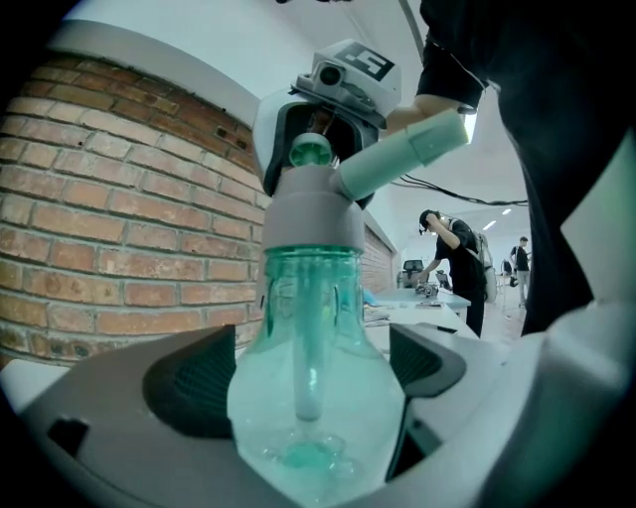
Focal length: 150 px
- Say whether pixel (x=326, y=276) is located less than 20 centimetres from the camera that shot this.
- Yes.
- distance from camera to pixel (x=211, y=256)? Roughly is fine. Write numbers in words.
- Thirty-two centimetres.
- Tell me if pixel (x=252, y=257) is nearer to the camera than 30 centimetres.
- No.
